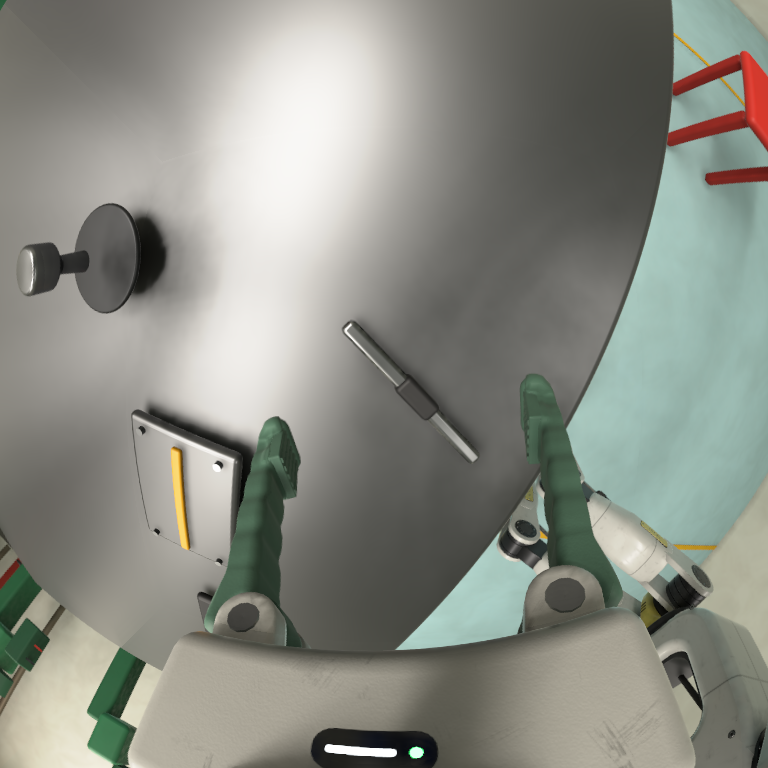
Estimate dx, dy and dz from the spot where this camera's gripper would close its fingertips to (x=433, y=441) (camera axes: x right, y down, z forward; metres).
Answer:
(0.029, 0.026, 0.088)

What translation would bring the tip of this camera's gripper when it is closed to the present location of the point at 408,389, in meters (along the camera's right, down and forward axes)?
(0.006, -0.017, 0.058)

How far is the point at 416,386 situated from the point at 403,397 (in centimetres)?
1.2

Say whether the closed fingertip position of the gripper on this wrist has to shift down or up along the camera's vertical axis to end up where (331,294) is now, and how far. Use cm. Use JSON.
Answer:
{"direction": "up", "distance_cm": 8.4}

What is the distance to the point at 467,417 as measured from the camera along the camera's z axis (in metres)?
0.25

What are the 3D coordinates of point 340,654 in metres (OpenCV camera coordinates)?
(-0.008, 0.050, 0.046)

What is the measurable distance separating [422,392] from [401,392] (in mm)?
15

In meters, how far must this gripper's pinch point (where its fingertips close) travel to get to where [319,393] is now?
0.10

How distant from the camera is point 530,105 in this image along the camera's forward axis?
0.16 metres

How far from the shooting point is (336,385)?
0.25 m

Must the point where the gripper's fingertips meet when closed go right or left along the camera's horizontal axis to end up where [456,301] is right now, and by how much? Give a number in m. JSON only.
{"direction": "right", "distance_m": 0.040}

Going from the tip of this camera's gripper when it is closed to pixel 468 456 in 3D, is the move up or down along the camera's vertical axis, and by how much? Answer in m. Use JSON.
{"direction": "down", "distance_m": 0.037}

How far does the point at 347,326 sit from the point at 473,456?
14.1cm

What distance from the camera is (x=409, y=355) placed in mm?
238

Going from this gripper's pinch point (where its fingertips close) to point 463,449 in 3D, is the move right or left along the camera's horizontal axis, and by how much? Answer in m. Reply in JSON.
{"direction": "right", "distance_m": 0.051}

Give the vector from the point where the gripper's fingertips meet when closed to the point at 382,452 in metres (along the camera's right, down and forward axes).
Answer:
(-0.012, 0.036, 0.094)

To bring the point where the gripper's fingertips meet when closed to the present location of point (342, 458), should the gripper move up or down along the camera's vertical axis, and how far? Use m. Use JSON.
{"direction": "down", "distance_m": 0.043}

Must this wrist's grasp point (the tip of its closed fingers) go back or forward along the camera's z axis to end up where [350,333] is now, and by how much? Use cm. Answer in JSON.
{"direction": "forward", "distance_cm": 4.7}

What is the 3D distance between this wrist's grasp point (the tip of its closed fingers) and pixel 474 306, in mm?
104

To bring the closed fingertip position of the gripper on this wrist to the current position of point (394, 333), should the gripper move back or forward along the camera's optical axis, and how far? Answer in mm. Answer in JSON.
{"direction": "forward", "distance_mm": 58}
